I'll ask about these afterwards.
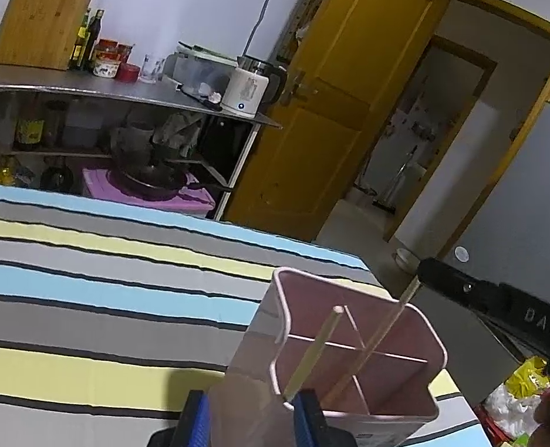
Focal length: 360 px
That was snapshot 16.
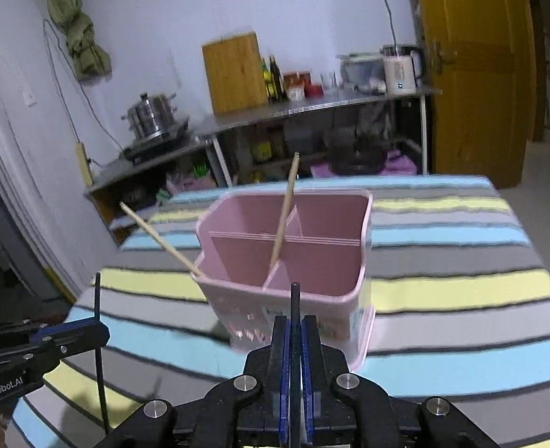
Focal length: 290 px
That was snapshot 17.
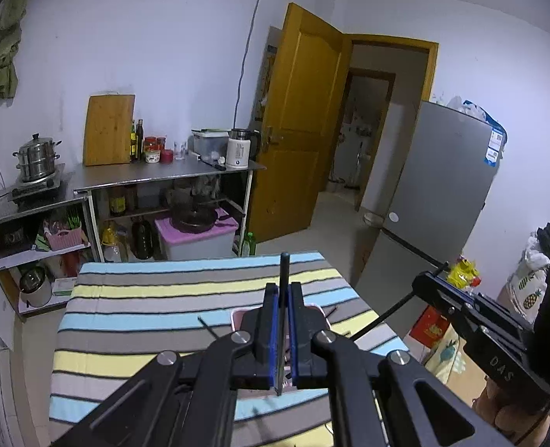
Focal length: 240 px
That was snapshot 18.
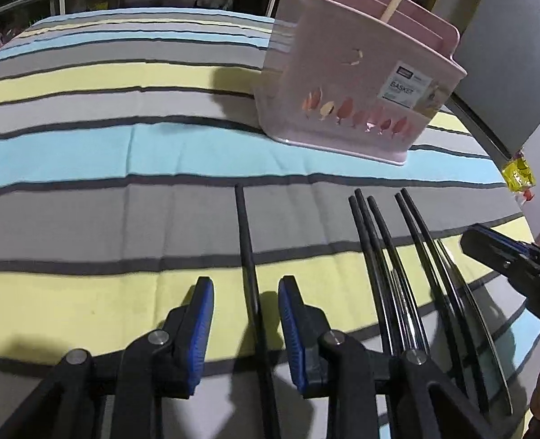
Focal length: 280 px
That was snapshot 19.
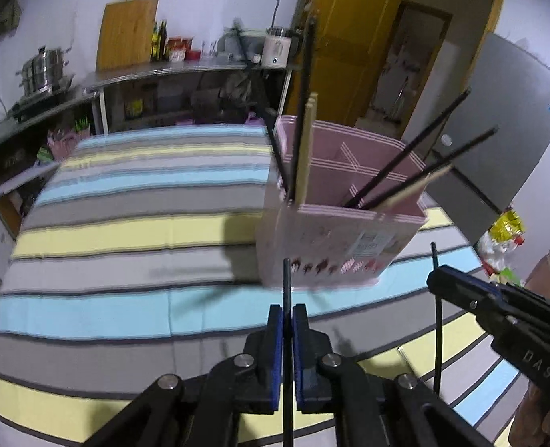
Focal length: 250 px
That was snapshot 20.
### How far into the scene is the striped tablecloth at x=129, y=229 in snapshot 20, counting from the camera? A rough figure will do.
The camera is 0.26 m from the striped tablecloth at x=129, y=229 in snapshot 20.

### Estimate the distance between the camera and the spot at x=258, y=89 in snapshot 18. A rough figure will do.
Looks like 1.73 m.

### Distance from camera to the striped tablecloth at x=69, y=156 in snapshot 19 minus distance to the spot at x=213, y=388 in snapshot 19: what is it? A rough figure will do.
It's 0.04 m deeper.

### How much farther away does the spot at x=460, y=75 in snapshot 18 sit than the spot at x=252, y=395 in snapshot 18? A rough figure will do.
Around 0.71 m deeper.

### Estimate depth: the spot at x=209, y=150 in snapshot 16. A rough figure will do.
It's roughly 1.71 m from the lens.

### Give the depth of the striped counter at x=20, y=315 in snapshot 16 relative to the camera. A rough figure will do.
Looks like 0.25 m.

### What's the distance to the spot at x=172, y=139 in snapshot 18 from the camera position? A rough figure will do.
The spot at x=172, y=139 in snapshot 18 sits about 1.47 m away.

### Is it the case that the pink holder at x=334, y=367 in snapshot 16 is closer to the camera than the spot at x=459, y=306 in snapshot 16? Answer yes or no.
yes

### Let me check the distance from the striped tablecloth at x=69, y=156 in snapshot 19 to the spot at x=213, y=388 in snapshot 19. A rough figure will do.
Best guess: 0.15 m.

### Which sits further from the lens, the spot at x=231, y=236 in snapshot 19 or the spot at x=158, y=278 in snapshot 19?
Looks like the spot at x=231, y=236 in snapshot 19.

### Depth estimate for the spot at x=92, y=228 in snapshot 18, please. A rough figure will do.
I'd estimate 0.96 m.

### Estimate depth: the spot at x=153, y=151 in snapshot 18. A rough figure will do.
It's 1.32 m away.

